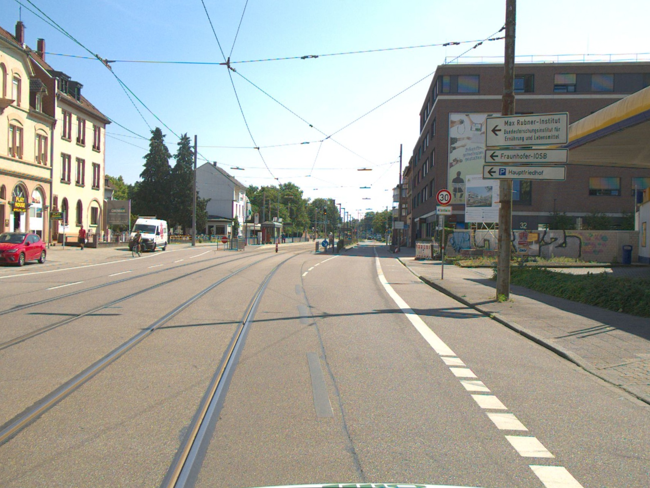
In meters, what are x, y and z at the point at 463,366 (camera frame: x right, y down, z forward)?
(1.72, 1.44, 8.10)

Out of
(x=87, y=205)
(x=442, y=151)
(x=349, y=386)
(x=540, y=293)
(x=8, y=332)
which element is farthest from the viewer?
(x=442, y=151)

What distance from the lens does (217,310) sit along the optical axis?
1332cm

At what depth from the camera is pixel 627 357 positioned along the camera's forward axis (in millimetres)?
9053

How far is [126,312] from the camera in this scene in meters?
12.4

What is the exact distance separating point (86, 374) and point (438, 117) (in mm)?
59142

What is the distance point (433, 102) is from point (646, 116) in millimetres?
52631

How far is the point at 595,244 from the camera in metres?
37.1

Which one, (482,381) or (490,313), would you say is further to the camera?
(490,313)

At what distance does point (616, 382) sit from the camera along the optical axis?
7.59 meters

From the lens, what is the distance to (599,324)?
1186 cm

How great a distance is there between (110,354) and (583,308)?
34.6 feet

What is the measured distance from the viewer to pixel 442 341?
1000 cm

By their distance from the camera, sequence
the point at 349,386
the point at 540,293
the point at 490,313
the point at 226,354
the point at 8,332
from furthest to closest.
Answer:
the point at 540,293
the point at 490,313
the point at 8,332
the point at 226,354
the point at 349,386

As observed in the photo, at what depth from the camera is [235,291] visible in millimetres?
17546

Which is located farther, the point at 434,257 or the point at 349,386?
the point at 434,257

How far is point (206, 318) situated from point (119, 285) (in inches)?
313

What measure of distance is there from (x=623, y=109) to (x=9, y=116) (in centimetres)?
3912

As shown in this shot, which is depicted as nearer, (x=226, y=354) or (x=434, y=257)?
(x=226, y=354)

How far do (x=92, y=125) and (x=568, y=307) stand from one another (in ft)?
176

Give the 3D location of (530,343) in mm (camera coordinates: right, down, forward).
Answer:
(3205, 1477, 10155)

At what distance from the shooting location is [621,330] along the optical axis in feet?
36.8

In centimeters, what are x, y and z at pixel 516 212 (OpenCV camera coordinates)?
(1822, -286, 6210)
